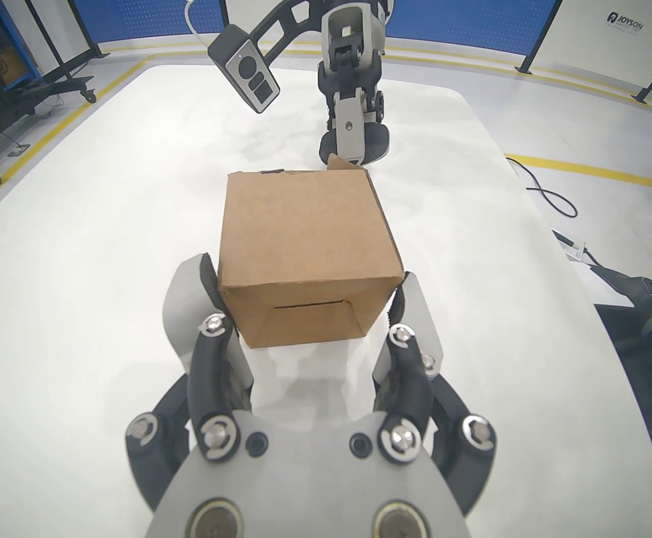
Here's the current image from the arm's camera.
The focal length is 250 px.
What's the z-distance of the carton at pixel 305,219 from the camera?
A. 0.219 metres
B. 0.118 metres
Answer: B
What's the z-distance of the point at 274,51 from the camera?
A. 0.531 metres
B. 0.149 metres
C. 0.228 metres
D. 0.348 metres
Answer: C
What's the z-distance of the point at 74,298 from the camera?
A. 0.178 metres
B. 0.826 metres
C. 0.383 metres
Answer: A
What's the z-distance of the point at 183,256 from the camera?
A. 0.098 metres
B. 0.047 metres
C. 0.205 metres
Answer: C
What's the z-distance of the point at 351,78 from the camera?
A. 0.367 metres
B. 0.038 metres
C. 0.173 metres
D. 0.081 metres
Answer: C
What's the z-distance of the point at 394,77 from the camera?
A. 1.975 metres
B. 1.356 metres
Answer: A
